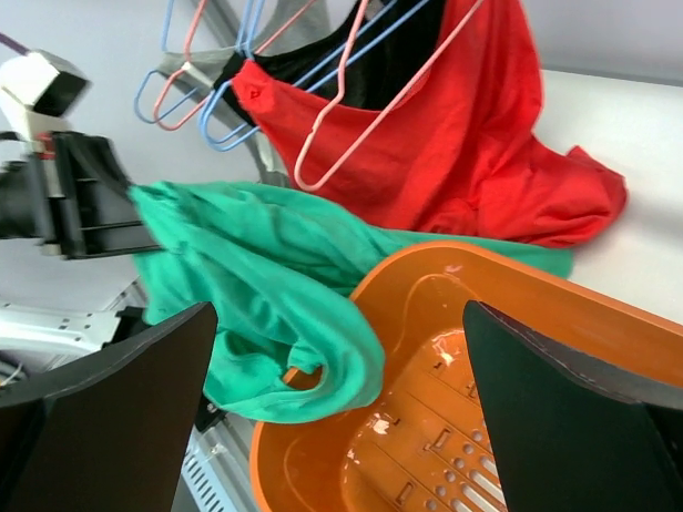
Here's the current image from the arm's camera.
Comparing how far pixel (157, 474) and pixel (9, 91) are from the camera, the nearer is pixel (157, 474).
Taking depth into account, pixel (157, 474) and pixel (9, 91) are 352 millimetres apart.
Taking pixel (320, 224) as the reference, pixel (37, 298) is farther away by 359 millimetres.
